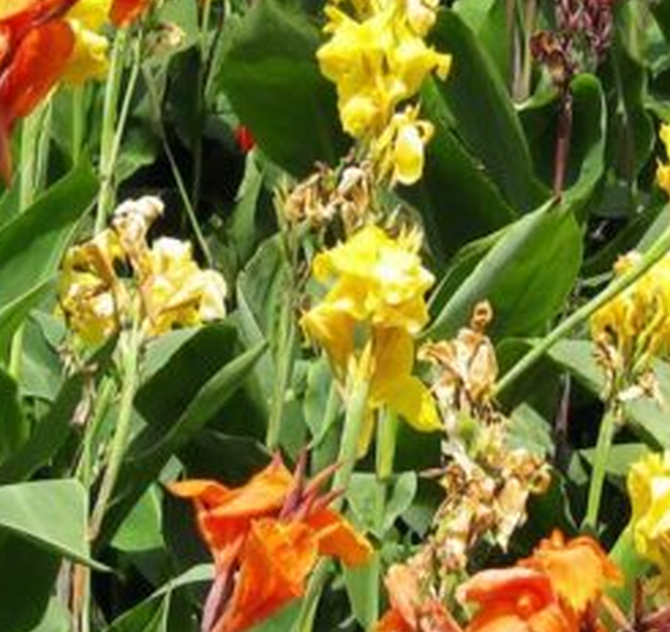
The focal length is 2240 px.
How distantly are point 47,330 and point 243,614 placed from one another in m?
1.02

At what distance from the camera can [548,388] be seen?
234 cm

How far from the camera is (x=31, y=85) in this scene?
977 mm

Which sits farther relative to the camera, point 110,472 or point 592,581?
point 110,472

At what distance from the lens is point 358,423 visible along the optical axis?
132 centimetres

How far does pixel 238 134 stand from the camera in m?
2.90

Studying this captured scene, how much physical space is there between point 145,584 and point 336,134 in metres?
0.64

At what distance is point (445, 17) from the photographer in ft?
8.23

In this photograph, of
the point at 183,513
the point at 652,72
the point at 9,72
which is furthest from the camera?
the point at 652,72

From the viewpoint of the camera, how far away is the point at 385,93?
5.14 ft

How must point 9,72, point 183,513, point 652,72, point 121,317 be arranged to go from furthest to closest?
point 652,72, point 183,513, point 121,317, point 9,72

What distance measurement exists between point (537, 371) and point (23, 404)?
0.47 metres

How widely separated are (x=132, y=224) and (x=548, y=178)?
4.61 ft

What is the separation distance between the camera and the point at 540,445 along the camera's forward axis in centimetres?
222

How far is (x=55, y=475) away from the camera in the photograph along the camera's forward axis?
73.2 inches

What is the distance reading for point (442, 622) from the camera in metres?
1.14

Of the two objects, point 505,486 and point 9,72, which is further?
point 505,486

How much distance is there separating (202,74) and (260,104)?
0.37 m

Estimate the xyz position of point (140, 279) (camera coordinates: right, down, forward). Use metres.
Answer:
(-0.13, -0.02, 1.47)

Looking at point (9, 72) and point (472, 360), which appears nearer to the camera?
point (9, 72)

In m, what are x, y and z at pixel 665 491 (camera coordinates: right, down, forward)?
(0.19, 0.10, 1.30)

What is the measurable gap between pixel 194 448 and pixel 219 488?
31.5 inches

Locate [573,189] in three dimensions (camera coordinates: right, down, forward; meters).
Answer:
(0.28, -0.15, 2.65)
